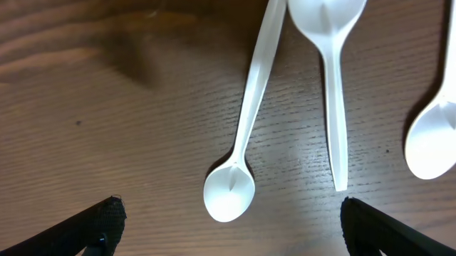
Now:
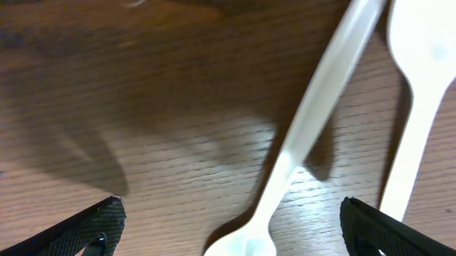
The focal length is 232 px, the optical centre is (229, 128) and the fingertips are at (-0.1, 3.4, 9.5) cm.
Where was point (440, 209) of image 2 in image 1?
[380, 149]
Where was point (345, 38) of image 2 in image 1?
[269, 24]
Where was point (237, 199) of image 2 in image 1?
[222, 140]
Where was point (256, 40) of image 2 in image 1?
[220, 29]
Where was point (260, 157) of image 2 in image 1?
[233, 107]
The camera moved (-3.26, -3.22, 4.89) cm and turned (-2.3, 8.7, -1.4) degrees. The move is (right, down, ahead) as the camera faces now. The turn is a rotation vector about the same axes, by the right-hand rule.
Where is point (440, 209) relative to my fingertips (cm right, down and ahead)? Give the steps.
Same point in image 1: (380, 149)
Lens distortion: small
Corrected for the turn = (380, 149) rotated by (2.3, -8.7, 1.4) degrees = (333, 141)
Shift in x = 333 - 440 = -107 px
Pixels from centre = 333 - 229 = 104 px
Depth = (focal length × move right - pixels from centre × move ahead) / shift = (232 × (-3.26) - 104 × 4.89) / (-107) = (-756.32 - 508.56) / (-107) = -1264.88 / (-107) = 11.8 cm
Right of the camera ≈ 10.9 cm
Down from the camera ≈ 4.2 cm
From the fingertips = (right, down, depth) - fingertips = (10.9, 4.2, 11.8) - (-0.1, 3.4, 9.5) = (11.0, 0.8, 2.3) cm
Between the fingers? no
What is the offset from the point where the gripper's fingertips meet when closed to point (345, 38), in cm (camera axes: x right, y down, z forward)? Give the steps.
Same point in image 1: (269, 24)
Lens distortion: small
Corrected for the turn = (269, 24) rotated by (2.3, -8.7, 1.4) degrees = (236, 15)
Shift in x = 236 - 345 = -109 px
Pixels from centre = 236 - 229 = 7 px
Depth = (focal length × move right - pixels from centre × move ahead) / shift = (232 × (-3.26) - 7 × 4.89) / (-109) = (-756.32 - 34.23) / (-109) = -790.55 / (-109) = 7.3 cm
Right of the camera = (x - centre x) × depth / focal length = (345 - 229) × 7.3 / 232 = 3.6 cm
Down from the camera = (y - centre y) × depth / focal length = (38 - 128) × 7.3 / 232 = -2.8 cm
From the fingertips = (right, down, depth) - fingertips = (3.6, -2.8, 7.3) - (-0.1, 3.4, 9.5) = (3.7, -6.2, -2.2) cm
Between the fingers? no
